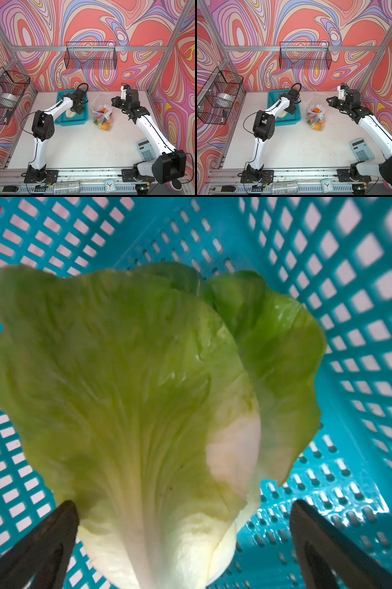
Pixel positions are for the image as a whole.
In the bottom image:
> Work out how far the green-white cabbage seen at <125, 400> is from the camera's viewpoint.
7.7 cm
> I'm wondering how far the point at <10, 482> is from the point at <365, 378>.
23.9 cm
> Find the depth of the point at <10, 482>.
16.5 cm
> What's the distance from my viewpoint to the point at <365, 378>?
9.6 cm
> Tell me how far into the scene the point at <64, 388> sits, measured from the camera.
7.7 cm
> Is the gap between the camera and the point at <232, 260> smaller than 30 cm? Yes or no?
yes
